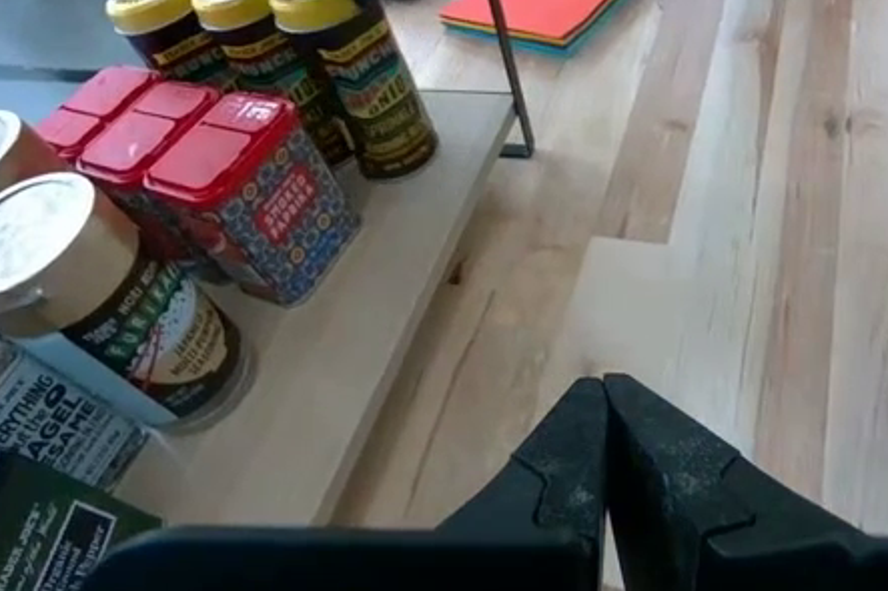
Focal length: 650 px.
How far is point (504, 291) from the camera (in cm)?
36.5
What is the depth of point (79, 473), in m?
0.265
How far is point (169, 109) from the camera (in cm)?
30.6
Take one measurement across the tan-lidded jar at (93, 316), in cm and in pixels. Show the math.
Actual span: about 5.2 cm
Edges: (61, 367), (138, 247)
Span in the image = sqrt((138 - 61)^2 + (367 - 247)^2) = 143 px
